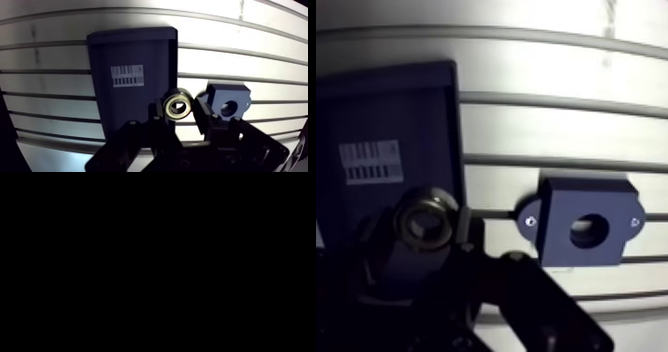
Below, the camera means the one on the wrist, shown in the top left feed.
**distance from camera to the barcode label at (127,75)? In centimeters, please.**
27.7 cm

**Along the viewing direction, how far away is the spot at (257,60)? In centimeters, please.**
27.6 cm

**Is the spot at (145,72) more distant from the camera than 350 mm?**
No

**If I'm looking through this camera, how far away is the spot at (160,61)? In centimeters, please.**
26.9 cm

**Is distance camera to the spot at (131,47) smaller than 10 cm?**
No

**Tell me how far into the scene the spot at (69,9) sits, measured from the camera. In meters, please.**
0.236 m

